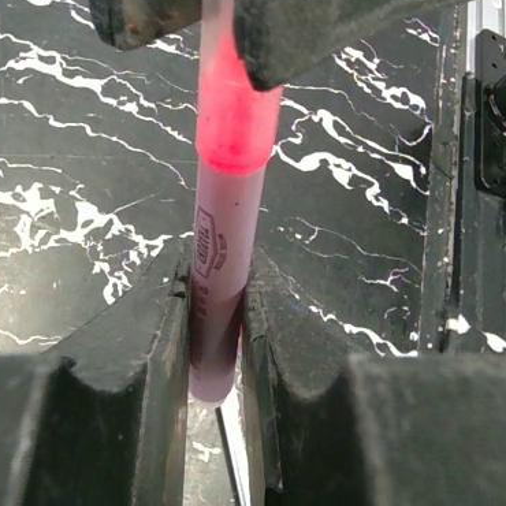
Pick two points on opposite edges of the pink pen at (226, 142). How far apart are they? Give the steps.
Real size ≈ 1.2 cm
Edges: (195, 141), (272, 144)
Size in the image = sqrt((272 - 195)^2 + (144 - 141)^2) = 77 px
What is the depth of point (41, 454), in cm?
3.7
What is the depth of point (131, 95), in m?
0.415
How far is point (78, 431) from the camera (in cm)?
4.5
